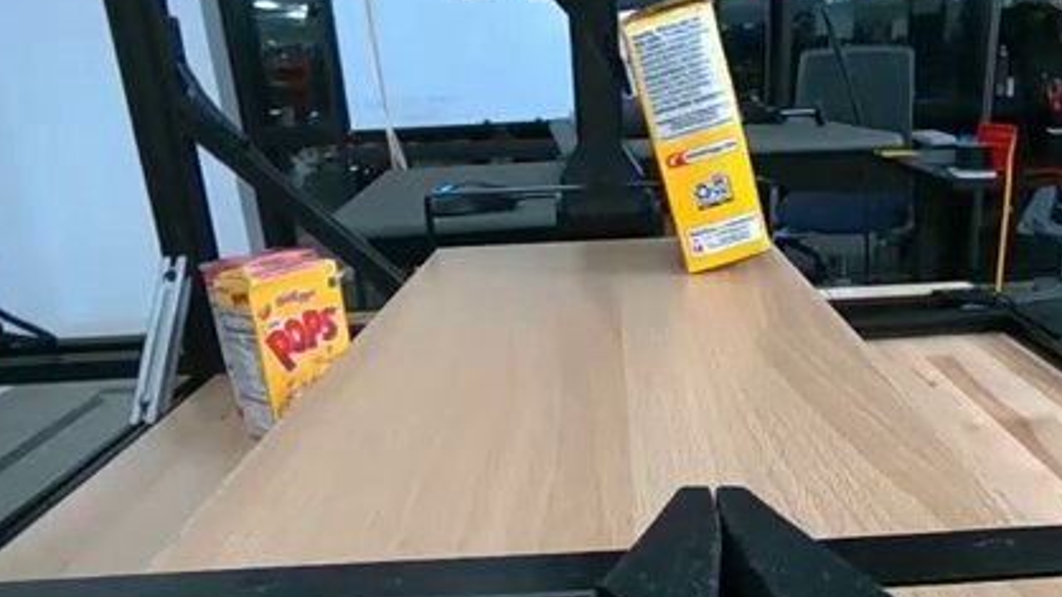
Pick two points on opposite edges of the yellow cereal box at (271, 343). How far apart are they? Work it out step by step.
Real span ≈ 8.9 cm
Endpoints: (226, 354), (348, 325)
Span in pixels = √((348 - 226)² + (354 - 325)²) = 125 px
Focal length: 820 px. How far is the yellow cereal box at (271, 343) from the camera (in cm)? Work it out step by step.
Depth = focal length × real span / span in pixels = 820 × 8.9 / 125 = 58.4 cm
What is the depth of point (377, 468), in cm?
22.5
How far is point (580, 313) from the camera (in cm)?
35.9
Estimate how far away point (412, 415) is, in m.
0.26
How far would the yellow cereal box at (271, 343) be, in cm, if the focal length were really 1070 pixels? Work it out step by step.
Depth = focal length × real span / span in pixels = 1070 × 8.9 / 125 = 76.2 cm
